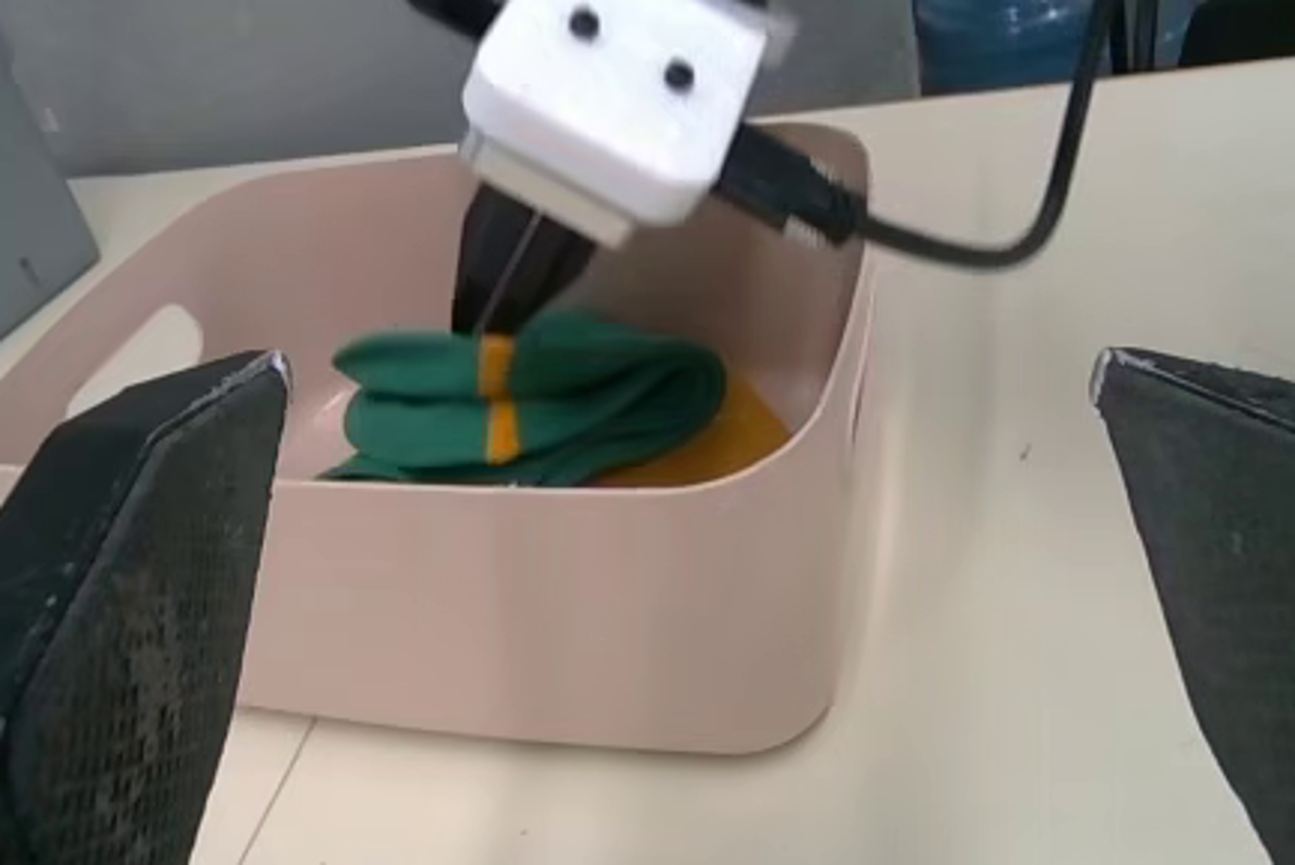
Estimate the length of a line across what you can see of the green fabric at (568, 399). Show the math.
True span ≈ 10.5 cm
Endpoints: (359, 393), (718, 404)
Apparent span = √((718 - 359)² + (404 - 393)²) = 359 px
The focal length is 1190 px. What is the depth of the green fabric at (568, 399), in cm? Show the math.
Distance = focal length · true span / apparent span = 1190 · 10.5 / 359 = 34.8 cm
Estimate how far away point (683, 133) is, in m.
0.210
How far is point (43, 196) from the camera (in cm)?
62.3
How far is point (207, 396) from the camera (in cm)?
8.5
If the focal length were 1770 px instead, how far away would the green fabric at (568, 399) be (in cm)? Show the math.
Distance = focal length · true span / apparent span = 1770 · 10.5 / 359 = 51.8 cm
